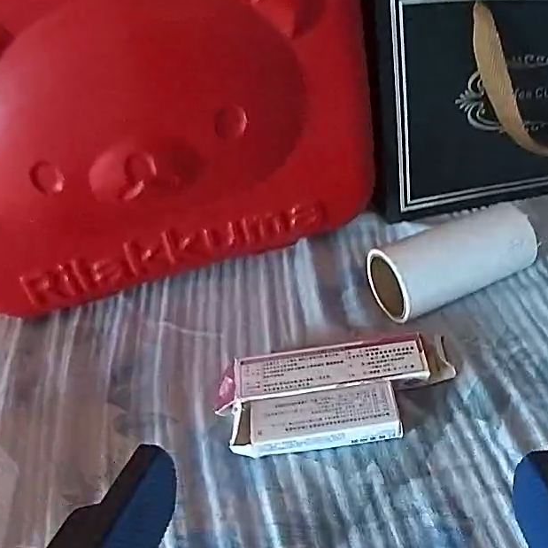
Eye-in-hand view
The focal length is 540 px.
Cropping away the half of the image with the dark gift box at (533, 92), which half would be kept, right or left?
Left
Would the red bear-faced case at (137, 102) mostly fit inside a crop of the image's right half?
No
